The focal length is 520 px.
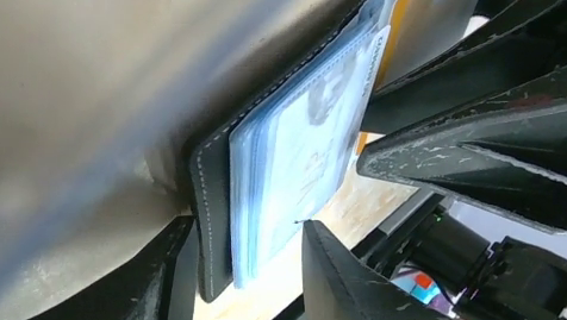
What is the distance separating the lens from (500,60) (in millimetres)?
193

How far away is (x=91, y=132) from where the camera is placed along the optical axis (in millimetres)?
102

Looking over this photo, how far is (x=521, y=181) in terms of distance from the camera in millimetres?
194

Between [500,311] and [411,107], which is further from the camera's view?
[500,311]

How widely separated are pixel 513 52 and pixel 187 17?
0.439ft

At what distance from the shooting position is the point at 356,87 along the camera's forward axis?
168 mm

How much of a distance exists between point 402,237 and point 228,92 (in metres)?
0.371

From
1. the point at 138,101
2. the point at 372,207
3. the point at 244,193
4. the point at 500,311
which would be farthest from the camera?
the point at 500,311

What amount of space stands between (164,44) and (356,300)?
0.063 meters

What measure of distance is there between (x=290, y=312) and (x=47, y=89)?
0.287m

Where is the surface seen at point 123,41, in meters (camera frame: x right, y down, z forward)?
(-0.030, -0.023, 0.096)

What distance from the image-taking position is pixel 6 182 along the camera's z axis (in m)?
0.092

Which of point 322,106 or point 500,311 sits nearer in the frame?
point 322,106

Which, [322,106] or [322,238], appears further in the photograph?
[322,106]

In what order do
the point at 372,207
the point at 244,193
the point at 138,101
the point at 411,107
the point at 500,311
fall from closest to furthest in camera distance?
the point at 138,101 → the point at 244,193 → the point at 411,107 → the point at 372,207 → the point at 500,311

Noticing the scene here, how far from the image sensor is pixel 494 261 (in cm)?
47.5

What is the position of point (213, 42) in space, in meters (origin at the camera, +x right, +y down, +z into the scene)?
(-0.016, -0.027, 0.117)

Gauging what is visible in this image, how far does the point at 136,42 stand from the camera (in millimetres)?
98

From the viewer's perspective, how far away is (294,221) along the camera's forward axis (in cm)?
20.1

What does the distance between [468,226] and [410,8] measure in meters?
0.392

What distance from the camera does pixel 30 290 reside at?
0.116m

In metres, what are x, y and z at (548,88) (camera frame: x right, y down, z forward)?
(0.081, -0.022, 0.163)
